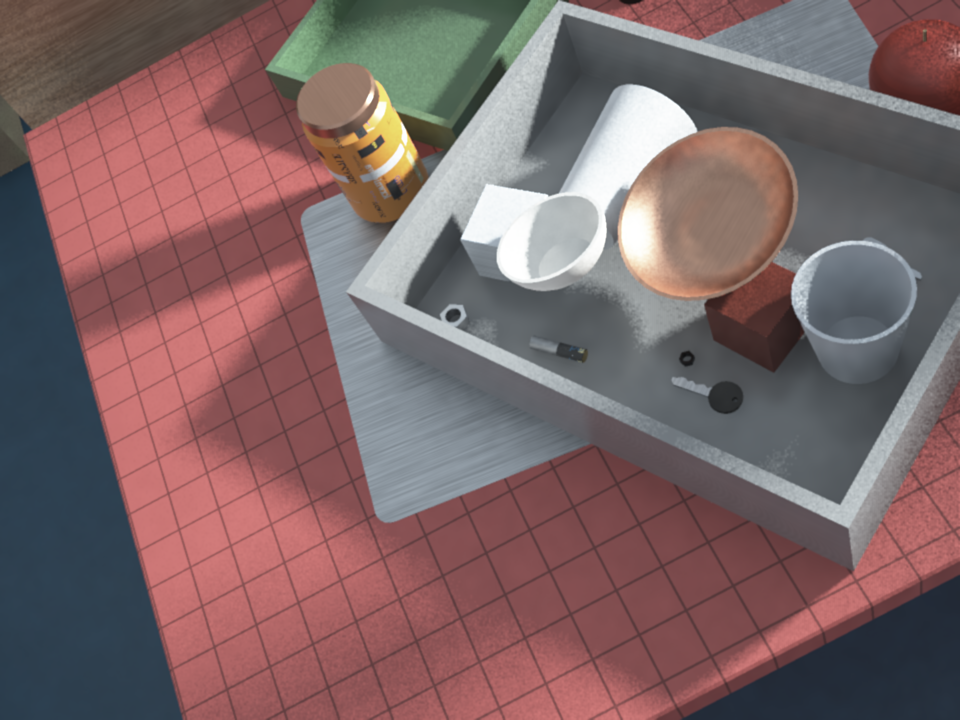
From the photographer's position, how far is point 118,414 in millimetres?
1052

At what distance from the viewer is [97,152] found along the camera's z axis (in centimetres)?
121.3

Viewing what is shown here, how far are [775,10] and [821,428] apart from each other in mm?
386

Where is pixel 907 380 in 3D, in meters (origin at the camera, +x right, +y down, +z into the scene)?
(0.289, 0.014, 0.865)

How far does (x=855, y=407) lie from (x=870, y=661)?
65.5 cm

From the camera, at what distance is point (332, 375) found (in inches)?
39.71

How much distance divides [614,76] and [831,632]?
48.7cm

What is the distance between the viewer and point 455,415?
3.142ft

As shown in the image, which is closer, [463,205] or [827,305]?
[827,305]

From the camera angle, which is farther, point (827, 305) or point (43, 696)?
point (43, 696)

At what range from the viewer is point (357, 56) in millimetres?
1169

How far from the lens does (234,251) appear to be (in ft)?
3.615

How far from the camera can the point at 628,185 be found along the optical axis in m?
0.938

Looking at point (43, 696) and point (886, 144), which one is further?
point (43, 696)

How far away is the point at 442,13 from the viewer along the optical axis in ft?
3.819

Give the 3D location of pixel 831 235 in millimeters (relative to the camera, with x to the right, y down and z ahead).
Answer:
(257, -91, 936)

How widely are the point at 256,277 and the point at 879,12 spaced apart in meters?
0.552

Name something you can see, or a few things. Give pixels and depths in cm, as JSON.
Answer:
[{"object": "cup", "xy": [855, 308], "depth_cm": 88.8}]
